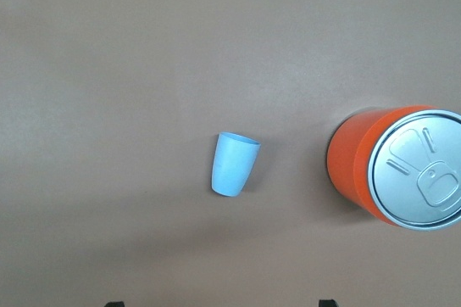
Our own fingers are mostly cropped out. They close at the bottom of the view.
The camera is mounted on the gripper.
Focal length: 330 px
Give the straight-line distance between the grey lid @ column 430, row 165 and the tool tip. I need it in cm.
That's about 39.1 centimeters.

How far ahead of the fingertips is the small light-blue tapered plastic cup @ column 236, row 155, measured along the gripper's pointing direction (cm)?
Around 42.4 centimeters forward.

